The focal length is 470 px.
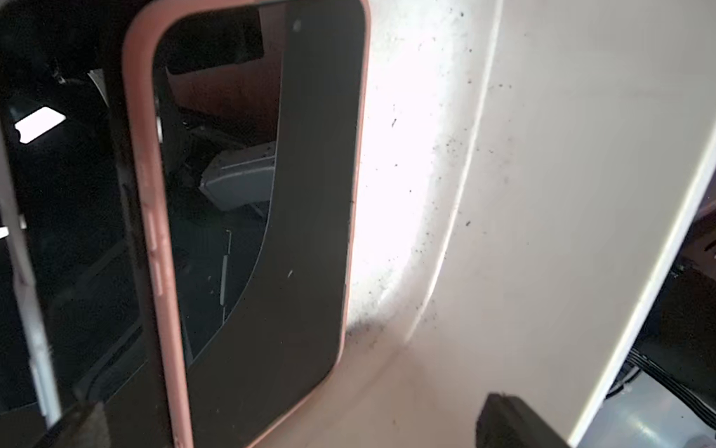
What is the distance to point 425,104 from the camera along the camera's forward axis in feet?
0.574

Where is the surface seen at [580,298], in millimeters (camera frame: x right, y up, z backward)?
(68, -20, -163)

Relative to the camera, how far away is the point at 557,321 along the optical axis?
17.1cm

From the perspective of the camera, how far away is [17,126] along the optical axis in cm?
8.3

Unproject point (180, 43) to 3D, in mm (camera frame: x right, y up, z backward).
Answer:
(-37, 35, -91)

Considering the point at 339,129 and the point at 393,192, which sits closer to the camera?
the point at 339,129

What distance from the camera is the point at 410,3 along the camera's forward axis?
0.495 ft

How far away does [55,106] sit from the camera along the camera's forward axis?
0.281 ft

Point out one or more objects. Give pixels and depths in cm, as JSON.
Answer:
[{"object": "pale case", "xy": [65, 188], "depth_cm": 9.5}, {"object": "pink case", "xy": [262, 212], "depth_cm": 13.4}]

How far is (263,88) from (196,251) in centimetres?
4.4

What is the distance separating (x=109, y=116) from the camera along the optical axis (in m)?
0.093

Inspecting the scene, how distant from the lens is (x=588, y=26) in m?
0.135

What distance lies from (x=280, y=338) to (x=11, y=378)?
0.262 ft

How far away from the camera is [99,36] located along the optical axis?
0.279 ft

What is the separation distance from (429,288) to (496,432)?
11.2 centimetres

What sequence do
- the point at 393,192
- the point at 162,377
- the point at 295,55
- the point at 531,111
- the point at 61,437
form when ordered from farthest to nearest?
1. the point at 393,192
2. the point at 531,111
3. the point at 162,377
4. the point at 295,55
5. the point at 61,437

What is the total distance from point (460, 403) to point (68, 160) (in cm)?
16.9
